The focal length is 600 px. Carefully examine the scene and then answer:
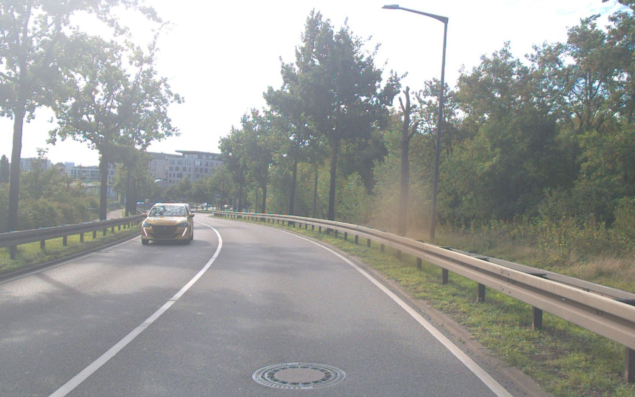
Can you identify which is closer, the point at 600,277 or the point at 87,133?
the point at 600,277

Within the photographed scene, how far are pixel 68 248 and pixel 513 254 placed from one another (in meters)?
13.0

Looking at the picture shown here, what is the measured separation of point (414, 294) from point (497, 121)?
94.0ft

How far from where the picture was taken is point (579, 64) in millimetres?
32992

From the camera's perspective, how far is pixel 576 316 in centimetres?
528

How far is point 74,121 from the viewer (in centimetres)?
2592

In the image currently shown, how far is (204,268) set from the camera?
14316 mm

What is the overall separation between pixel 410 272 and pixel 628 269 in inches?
186

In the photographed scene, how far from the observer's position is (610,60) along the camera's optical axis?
27.5m

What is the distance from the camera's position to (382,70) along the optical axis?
29.5 metres

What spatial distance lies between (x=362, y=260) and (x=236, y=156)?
39.8 metres

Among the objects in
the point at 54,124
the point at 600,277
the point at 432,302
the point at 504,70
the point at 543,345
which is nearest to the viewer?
the point at 543,345

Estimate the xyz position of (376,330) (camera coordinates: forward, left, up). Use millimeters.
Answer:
(7322, -719, -1539)

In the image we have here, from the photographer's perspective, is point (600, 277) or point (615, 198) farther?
point (615, 198)

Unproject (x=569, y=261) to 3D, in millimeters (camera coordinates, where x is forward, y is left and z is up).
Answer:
(15055, -6394, -1532)

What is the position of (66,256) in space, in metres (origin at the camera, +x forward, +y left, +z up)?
(16.30, 6.71, -1.49)

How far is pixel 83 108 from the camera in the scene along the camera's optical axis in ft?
81.5

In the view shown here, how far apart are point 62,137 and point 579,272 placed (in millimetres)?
24753

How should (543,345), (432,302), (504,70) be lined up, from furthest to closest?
(504,70) > (432,302) > (543,345)

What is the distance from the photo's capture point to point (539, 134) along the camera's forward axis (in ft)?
111

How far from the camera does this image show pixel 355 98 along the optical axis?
1148 inches

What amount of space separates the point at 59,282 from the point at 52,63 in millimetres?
6335

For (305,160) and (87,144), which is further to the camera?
(305,160)
